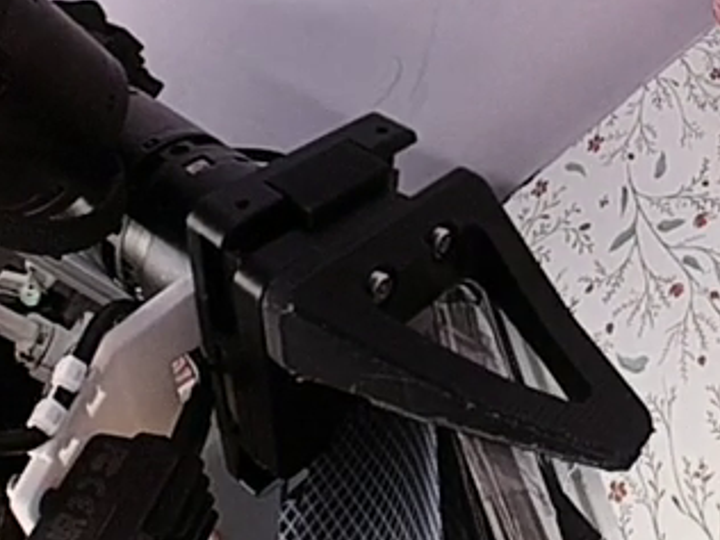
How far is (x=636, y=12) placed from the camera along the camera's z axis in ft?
2.15

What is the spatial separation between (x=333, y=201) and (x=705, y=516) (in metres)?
0.35

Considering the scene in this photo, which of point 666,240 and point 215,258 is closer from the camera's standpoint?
point 215,258

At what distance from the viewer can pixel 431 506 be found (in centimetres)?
15.6

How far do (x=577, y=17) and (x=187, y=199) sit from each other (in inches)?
21.78

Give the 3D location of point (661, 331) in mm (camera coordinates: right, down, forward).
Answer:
(203, 44, 499)

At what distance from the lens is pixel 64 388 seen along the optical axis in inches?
6.11

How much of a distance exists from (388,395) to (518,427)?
2.6cm

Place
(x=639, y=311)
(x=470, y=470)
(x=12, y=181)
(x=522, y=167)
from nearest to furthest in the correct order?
(x=470, y=470)
(x=12, y=181)
(x=639, y=311)
(x=522, y=167)

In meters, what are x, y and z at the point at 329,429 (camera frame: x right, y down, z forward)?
(-0.008, 0.041, 0.197)

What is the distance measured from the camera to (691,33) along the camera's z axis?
67.2cm

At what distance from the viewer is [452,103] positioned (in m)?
0.71

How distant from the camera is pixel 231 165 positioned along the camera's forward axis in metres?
0.21

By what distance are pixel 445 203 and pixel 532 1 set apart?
1.748 feet

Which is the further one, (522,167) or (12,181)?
(522,167)

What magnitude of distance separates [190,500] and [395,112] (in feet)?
1.95

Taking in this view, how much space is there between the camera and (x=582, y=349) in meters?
0.16

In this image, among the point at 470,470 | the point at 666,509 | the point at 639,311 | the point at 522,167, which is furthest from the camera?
the point at 522,167

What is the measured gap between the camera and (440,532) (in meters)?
0.15

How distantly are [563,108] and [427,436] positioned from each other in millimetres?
611

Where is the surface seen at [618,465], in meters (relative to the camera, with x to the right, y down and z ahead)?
(0.051, 0.040, 0.148)

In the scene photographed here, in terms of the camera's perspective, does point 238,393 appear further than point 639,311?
No

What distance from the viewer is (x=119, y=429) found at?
0.545 ft
